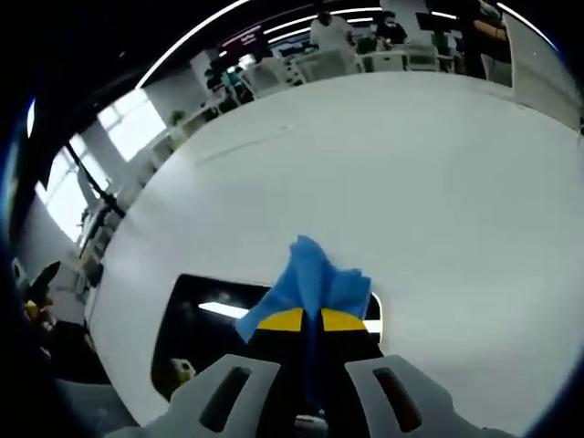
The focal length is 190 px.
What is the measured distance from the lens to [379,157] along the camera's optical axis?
0.734 ft

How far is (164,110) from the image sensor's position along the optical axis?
376.5 cm

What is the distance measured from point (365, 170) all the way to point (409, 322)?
172mm

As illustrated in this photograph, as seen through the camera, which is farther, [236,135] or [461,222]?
[236,135]

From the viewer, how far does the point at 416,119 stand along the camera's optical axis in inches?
10.46

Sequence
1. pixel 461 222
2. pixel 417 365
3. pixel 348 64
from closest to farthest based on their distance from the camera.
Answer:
1. pixel 417 365
2. pixel 461 222
3. pixel 348 64

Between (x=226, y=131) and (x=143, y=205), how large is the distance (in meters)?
0.379

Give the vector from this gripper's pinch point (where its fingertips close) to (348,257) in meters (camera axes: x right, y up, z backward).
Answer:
(0.026, 0.027, -0.027)

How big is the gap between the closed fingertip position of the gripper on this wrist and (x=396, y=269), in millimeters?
64

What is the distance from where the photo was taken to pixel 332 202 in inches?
7.86

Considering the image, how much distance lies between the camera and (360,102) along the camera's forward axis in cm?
37.6

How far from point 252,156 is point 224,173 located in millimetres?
64

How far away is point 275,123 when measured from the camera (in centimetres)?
43.9

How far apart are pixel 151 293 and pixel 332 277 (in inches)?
10.32

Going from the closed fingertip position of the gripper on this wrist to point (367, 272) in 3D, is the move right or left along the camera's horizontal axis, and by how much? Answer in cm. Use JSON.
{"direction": "right", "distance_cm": 3.9}

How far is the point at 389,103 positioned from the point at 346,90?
217 mm

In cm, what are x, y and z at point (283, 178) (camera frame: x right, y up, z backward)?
(-2.6, 6.2, -25.8)

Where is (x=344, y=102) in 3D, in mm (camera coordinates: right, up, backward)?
(105, 303, -405)

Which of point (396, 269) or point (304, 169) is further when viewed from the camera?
point (304, 169)

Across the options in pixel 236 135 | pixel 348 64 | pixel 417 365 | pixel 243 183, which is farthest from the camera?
pixel 348 64

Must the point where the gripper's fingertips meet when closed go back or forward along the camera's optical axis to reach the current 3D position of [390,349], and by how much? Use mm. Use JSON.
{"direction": "back", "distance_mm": 29}

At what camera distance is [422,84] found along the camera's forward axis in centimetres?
40.5

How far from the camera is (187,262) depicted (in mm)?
217

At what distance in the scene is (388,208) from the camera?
0.561 feet

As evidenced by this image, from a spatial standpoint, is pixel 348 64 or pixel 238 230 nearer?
pixel 238 230

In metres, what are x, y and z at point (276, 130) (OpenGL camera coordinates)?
(-0.061, 0.215, -0.403)

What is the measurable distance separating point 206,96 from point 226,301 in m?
6.966
